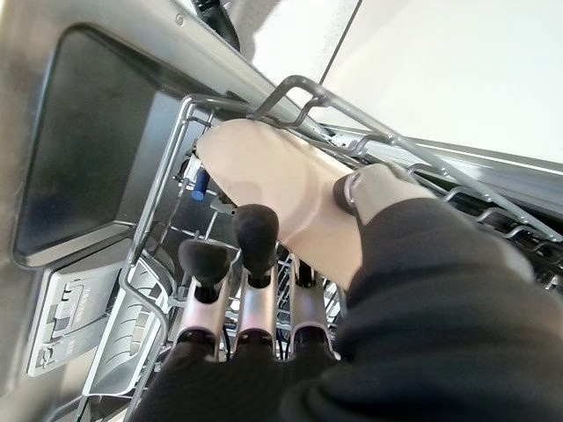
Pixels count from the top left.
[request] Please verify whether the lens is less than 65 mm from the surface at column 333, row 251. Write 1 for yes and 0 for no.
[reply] 0
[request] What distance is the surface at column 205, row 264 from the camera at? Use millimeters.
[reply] 96
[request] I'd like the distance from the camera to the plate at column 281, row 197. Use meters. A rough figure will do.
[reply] 0.12
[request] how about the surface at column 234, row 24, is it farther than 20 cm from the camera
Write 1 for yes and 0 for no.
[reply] 1
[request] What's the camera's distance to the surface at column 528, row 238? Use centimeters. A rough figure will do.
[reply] 20
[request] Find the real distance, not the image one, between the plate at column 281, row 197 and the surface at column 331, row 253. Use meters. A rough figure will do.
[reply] 0.03
